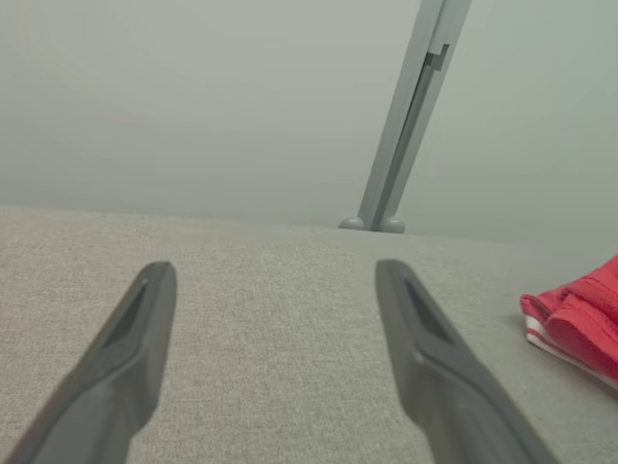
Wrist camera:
Operator: Please tell me the depth of the grey metal post at x=431, y=41 as seen from the camera. Tell me briefly.
Robot: Close to 26.4 inches.
Operator: depth from camera for the pale wall at x=94, y=1
Tell me briefly.
Robot: It's 21.6 inches away.
Operator: Does the point at x=48, y=297 appear closer to the camera than the point at x=412, y=179 in this picture? Return a boolean.
Robot: True
